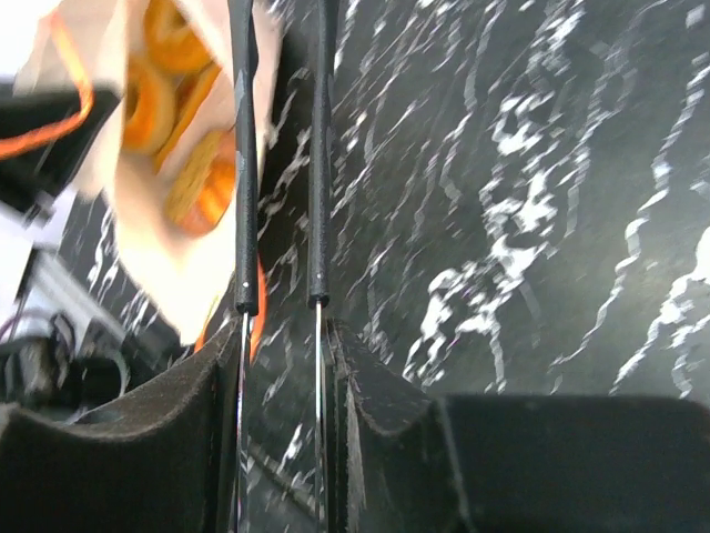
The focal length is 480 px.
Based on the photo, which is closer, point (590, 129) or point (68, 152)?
point (68, 152)

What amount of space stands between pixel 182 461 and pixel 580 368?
0.287m

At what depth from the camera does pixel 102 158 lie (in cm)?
32.1

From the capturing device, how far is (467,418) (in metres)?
0.037

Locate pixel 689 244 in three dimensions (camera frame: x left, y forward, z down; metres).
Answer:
(-0.187, 0.286, -0.012)

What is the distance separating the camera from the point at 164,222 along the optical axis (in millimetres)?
402

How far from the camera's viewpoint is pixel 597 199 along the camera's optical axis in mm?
315

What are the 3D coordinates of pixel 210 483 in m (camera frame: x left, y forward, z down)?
(0.028, 0.091, 0.042)

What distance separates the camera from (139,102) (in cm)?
38.7

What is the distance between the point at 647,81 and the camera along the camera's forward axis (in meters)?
0.310

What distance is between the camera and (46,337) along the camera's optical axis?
0.457m

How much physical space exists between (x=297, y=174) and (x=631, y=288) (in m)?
0.281

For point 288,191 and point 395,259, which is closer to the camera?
point 395,259

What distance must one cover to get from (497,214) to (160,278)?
27.0 cm

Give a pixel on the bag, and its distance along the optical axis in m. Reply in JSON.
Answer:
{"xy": [161, 239], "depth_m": 0.395}

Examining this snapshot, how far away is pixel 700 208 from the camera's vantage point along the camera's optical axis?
28.7cm

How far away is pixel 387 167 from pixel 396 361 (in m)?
0.156

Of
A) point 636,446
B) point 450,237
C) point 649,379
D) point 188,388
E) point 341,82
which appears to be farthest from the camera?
point 341,82
